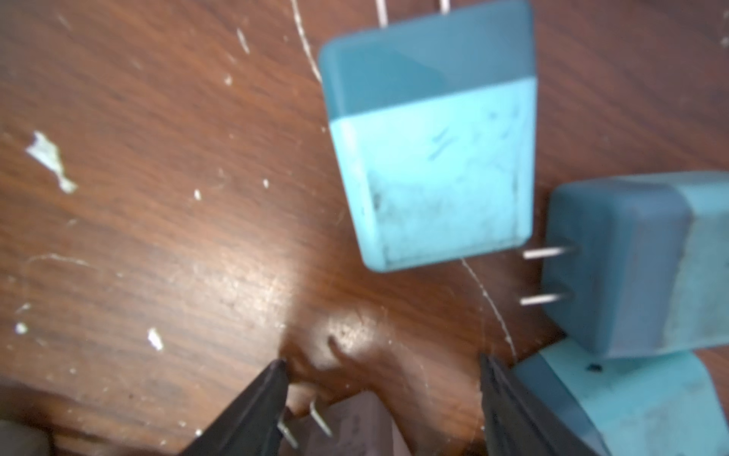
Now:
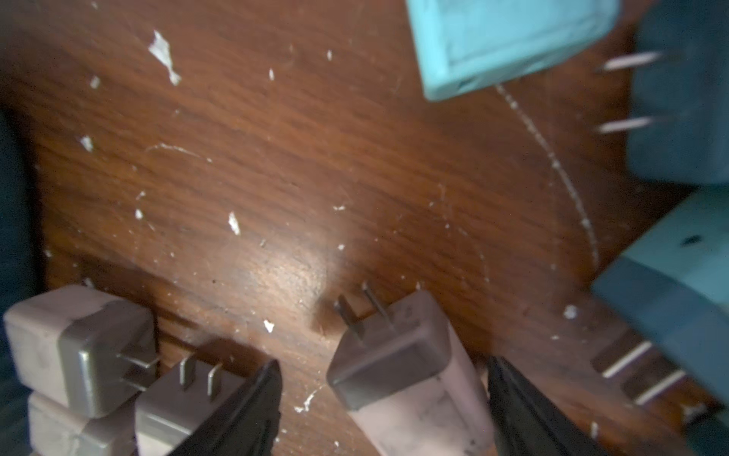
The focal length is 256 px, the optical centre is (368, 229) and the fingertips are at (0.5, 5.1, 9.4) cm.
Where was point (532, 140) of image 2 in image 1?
[466, 273]
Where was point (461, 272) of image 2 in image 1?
[403, 380]
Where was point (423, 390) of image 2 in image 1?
out of view
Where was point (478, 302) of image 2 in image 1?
[419, 404]
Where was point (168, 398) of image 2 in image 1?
out of view
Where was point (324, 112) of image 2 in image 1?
[262, 237]
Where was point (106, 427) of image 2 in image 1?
out of view
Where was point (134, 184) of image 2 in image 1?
[13, 297]
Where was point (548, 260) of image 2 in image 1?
[479, 368]
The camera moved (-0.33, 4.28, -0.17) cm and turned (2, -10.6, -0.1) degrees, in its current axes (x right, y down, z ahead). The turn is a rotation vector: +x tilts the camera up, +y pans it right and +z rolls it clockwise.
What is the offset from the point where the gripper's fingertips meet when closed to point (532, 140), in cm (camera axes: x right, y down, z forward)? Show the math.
Same point in image 1: (466, 273)
Lens distortion: small
With the camera's turn undone = (466, 273) rotated by (-2, 10.6, 0.1) degrees = (526, 287)
Parallax in y = 287 − 140 = 147 px
Pixels from centre = 287 − 229 = 58 px
Depth = (focal length × move down − pixels from centre × move ahead) / parallax = (256 × 4.28 − 58 × (-0.17)) / 147 = (1095.68 − (-9.86)) / 147 = 1105.54 / 147 = 7.5 cm
Right of the camera ≈ 4.8 cm
Down from the camera ≈ -2.4 cm
From the fingertips = (right, down, depth) − fingertips = (4.8, -2.4, 7.5) − (0.5, 5.1, 9.4) = (4.3, -7.5, -1.9) cm
Is that point where the fingertips would close? no
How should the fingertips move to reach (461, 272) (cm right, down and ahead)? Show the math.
Same point in image 1: (403, 380)
Lens distortion: small
With the camera's turn undone = (403, 380) rotated by (-2, 10.6, 0.1) degrees = (454, 400)
Parallax in y = 400 − 272 = 128 px
Pixels from centre = 400 − 229 = 171 px
Depth = (focal length × move down − pixels from centre × move ahead) / parallax = (256 × 4.28 − 171 × (-0.17)) / 128 = (1095.68 − (-29.07)) / 128 = 1124.75 / 128 = 8.8 cm
Right of the camera = (x − centre x) × depth / focal length = (461 − 368) × 8.8 / 256 = 3.2 cm
Down from the camera = (y − centre y) × depth / focal length = (272 − 229) × 8.8 / 256 = 1.5 cm
From the fingertips = (right, down, depth) − fingertips = (3.2, 1.5, 8.8) − (0.5, 5.1, 9.4) = (2.7, -3.6, -0.6) cm
Is that point where the fingertips would close? no
